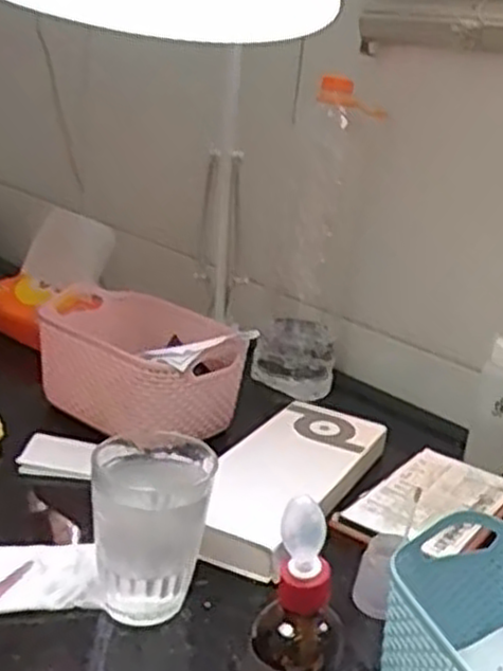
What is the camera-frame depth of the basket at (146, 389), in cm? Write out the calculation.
Edges: (40, 362), (245, 362)
Actual size across the view ~ 17.3 cm
Size in pixels = 245 - 40 = 205 px
Focal length ~ 820 px
Distance = focal length * actual size / size in pixels = 820 * 17.3 / 205 = 69.2 cm
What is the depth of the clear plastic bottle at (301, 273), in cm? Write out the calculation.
Edges: (351, 79), (287, 396)
Actual size across the view ~ 31.9 cm
Size in pixels = sqrt((351 - 287)**2 + (396 - 79)**2) = 323 px
Distance = focal length * actual size / size in pixels = 820 * 31.9 / 323 = 81.0 cm
